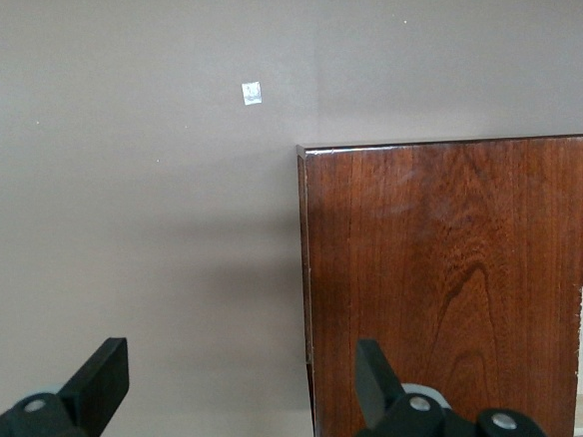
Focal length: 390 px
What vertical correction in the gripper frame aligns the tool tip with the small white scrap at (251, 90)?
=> up 18.4 cm
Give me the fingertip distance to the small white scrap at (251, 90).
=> 43.4 cm
